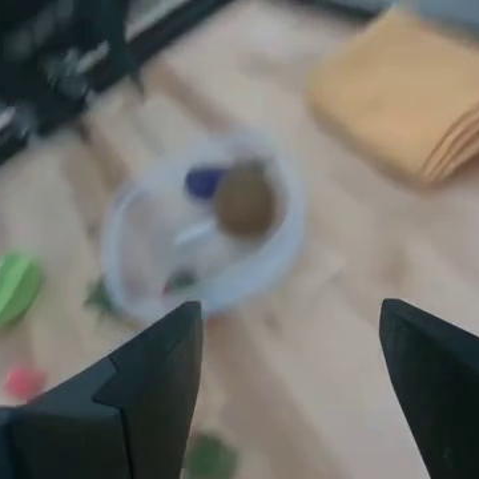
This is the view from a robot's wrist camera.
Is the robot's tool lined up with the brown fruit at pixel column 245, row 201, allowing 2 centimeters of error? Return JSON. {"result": false}
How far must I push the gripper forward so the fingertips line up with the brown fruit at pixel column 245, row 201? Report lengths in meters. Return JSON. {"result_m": 0.230}
